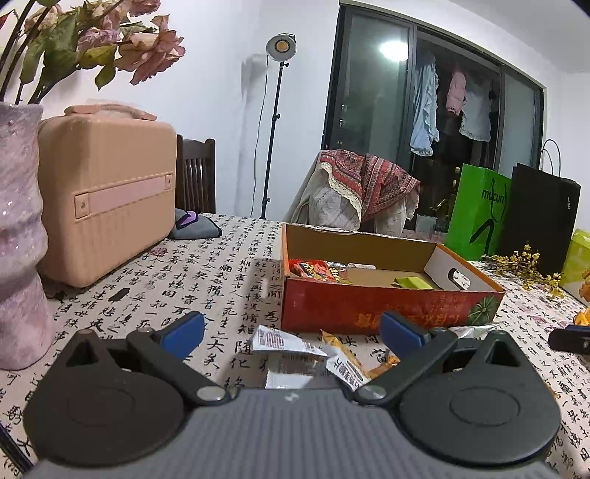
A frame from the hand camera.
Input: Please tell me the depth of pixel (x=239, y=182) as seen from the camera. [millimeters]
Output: About 1935 millimeters.
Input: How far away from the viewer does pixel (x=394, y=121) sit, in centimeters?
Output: Estimated at 194.8 centimeters.
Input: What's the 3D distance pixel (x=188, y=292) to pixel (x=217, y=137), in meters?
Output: I get 1.166 meters.
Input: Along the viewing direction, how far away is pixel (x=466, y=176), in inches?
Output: It's about 26.1 inches away.
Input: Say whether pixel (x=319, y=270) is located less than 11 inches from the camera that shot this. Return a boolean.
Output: false
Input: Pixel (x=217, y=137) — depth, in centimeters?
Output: It's about 131.2 centimeters away.
